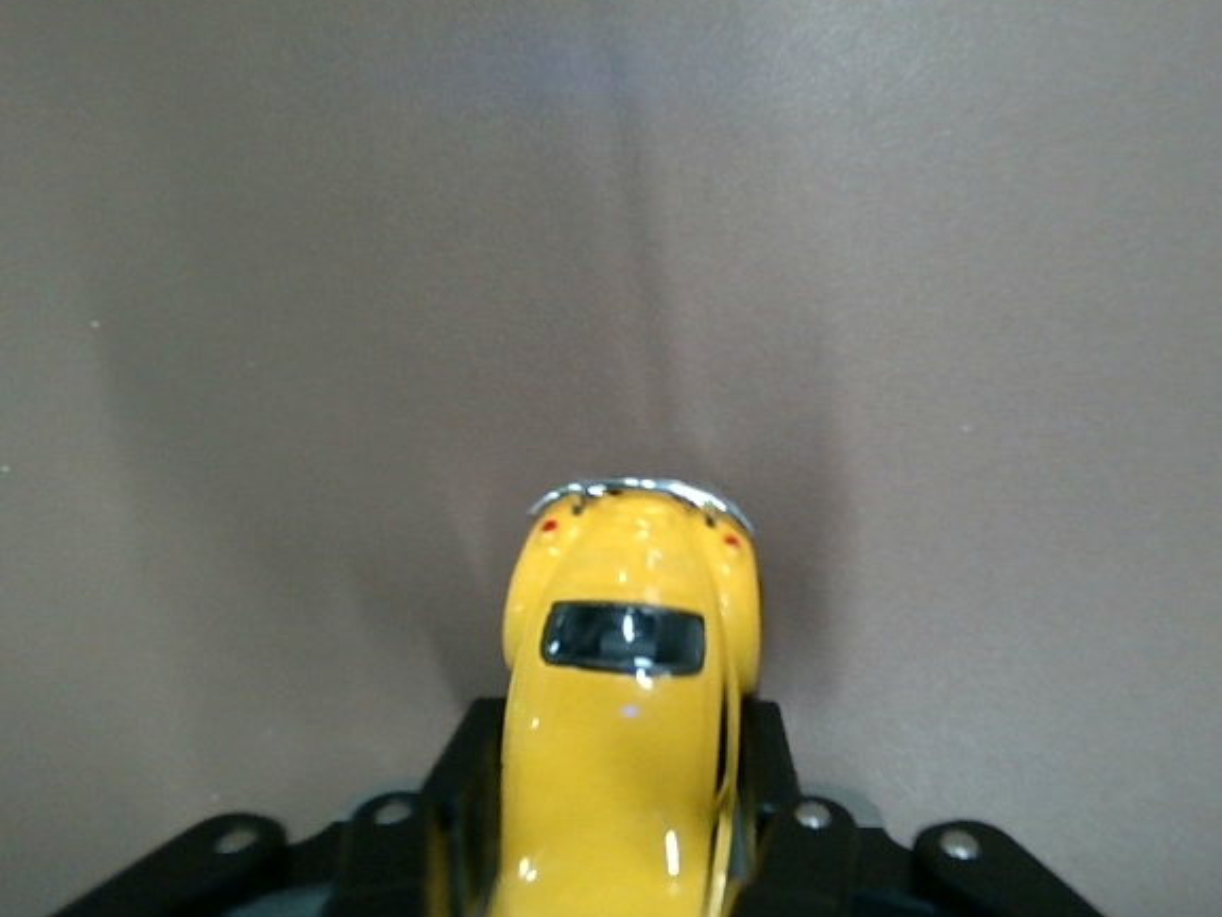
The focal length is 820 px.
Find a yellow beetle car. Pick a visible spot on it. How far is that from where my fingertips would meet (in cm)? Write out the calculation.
Where the fingertips would meet: at (630, 748), depth ≈ 16.4 cm
Yellow beetle car: at (633, 589), depth ≈ 13.3 cm
Forward = object depth - fingertip depth = 13.3 - 16.4 = -3.1 cm
Right of the fingertips ≈ 0.3 cm
Down from the fingertips ≈ -3.7 cm
Distance = sqrt(forward^2 + right^2 + down^2) = sqrt((-3.1)^2 + 0.3^2 + (-3.7)^2) = 4.8 cm
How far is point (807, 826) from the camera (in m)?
0.11
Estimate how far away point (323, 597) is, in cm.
15.6
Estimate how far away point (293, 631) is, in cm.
15.7
